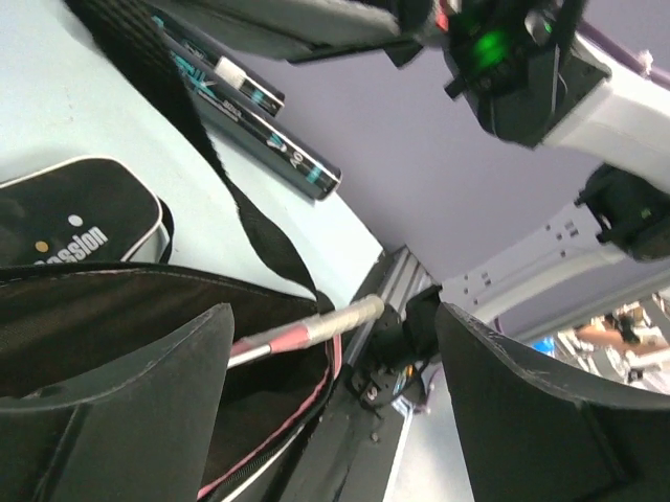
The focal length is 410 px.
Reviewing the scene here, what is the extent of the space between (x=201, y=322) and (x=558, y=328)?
80.9 cm

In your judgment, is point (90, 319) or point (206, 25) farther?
point (90, 319)

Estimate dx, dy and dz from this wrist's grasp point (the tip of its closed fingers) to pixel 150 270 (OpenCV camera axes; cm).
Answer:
(-16.3, -0.3, 20.6)

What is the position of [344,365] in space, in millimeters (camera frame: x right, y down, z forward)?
(8, 149, 545)

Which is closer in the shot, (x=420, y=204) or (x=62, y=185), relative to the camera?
(x=62, y=185)

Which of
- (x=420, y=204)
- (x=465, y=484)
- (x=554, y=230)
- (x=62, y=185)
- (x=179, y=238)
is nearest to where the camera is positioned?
(x=62, y=185)

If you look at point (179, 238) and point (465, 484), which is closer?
point (179, 238)

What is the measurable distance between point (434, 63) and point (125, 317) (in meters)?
0.627

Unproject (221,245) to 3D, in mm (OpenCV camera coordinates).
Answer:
(-146, -11, 509)

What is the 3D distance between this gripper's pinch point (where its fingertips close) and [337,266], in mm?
517

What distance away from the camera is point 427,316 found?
0.525m

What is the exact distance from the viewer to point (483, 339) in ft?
0.349

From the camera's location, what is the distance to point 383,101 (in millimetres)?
756

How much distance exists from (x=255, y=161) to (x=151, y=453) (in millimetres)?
606

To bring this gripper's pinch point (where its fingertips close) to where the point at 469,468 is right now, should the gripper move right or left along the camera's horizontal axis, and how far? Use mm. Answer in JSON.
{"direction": "right", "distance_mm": 39}

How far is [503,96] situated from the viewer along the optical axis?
21.3cm

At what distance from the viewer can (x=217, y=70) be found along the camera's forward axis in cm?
62.0

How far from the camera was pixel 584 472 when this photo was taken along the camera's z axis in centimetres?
6.2

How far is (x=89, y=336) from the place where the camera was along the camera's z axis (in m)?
0.321

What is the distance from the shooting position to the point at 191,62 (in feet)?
1.836

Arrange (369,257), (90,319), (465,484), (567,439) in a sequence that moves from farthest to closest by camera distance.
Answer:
(369,257), (465,484), (90,319), (567,439)

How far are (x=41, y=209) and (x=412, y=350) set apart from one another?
44.5 cm

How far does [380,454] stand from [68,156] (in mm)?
491

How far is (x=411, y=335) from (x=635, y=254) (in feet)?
0.881

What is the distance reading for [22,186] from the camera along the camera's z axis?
345mm

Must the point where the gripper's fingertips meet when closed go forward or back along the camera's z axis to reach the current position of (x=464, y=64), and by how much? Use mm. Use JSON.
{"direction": "forward", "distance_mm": 63}

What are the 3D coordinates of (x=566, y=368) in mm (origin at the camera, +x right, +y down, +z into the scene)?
(50, 25, 88)
